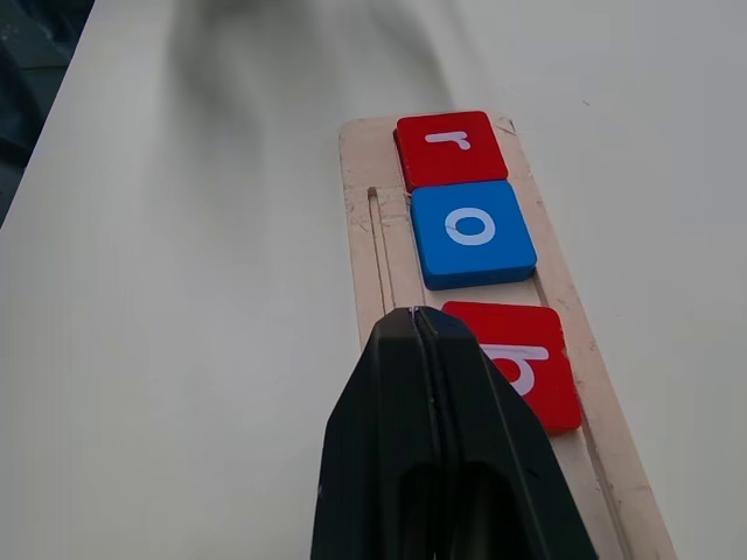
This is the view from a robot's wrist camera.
What's the red square tile located at 449,148's width (centimeters)? Approx. 3.2 cm
Which of the two, the red square tile located at 449,148 or the wooden tray, is further from the camera? The red square tile
